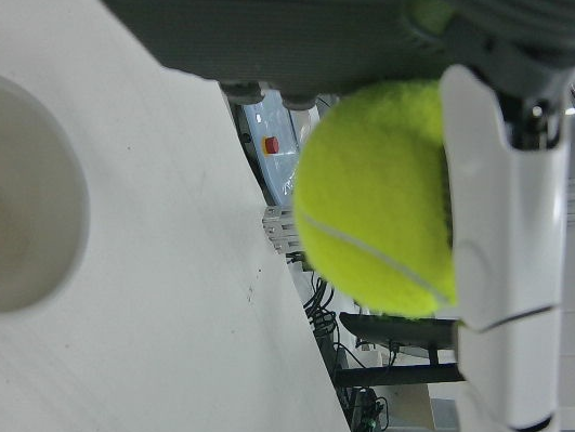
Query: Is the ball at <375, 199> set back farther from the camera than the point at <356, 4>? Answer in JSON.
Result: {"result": true}
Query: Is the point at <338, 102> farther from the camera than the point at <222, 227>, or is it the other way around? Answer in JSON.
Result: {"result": "point at <222, 227>"}
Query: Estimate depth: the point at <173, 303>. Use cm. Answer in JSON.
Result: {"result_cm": 46.3}
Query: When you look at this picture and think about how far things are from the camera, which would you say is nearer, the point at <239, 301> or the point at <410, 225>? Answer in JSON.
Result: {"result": "point at <410, 225>"}
